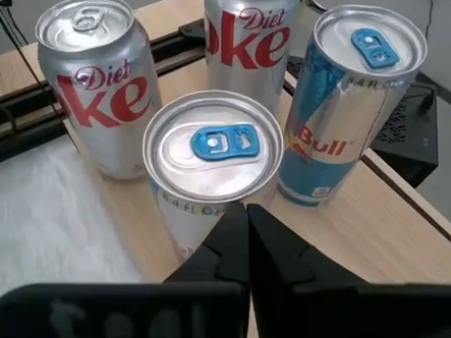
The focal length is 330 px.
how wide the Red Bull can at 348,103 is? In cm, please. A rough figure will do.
About 5 centimetres.
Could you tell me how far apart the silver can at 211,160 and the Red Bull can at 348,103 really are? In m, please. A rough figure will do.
It's about 0.08 metres.
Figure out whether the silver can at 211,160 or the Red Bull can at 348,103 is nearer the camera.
Closer: the silver can
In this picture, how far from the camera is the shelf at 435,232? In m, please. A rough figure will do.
Somewhere near 0.24 metres.
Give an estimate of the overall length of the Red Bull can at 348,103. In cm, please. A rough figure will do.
Somewhere around 14 centimetres.
